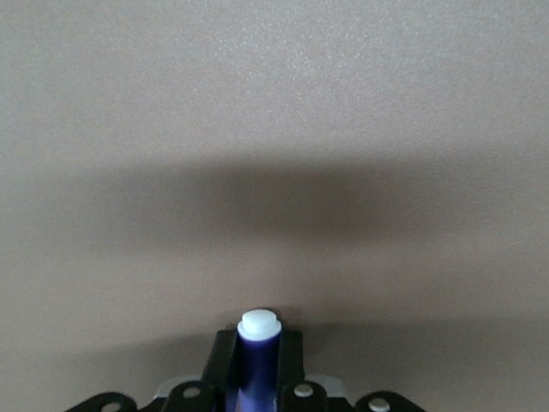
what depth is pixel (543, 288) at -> 14.1 cm, roughly.
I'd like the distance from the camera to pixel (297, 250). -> The depth is 14.6 cm.
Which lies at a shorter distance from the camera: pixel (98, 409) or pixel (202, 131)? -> Pixel (98, 409), by the look of it.
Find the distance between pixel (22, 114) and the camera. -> The depth is 14.2 cm.
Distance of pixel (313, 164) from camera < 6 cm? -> no
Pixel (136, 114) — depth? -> Looks like 13.9 cm.
